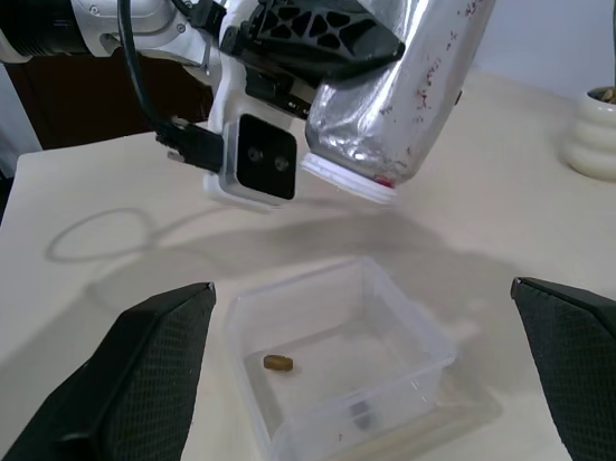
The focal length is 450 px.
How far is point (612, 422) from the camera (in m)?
0.069
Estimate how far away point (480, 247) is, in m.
0.395
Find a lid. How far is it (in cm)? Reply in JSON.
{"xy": [332, 172], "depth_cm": 18.4}
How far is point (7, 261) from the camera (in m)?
0.414
